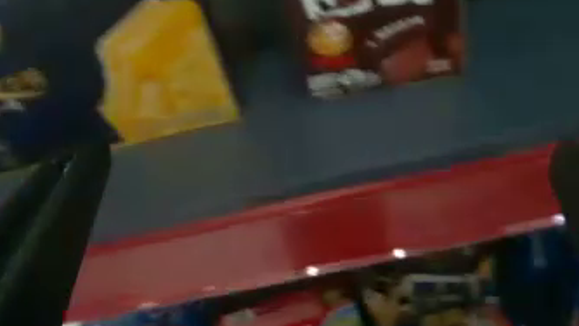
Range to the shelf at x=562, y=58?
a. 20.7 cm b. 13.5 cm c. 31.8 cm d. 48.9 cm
c. 31.8 cm

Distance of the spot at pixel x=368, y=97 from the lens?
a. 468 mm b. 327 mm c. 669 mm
b. 327 mm

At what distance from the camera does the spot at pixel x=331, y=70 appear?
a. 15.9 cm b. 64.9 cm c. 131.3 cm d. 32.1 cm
d. 32.1 cm

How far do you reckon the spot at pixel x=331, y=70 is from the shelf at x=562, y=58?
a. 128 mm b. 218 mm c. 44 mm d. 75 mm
a. 128 mm

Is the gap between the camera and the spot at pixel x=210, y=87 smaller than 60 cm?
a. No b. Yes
b. Yes

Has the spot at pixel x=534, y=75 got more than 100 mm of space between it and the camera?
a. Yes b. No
a. Yes

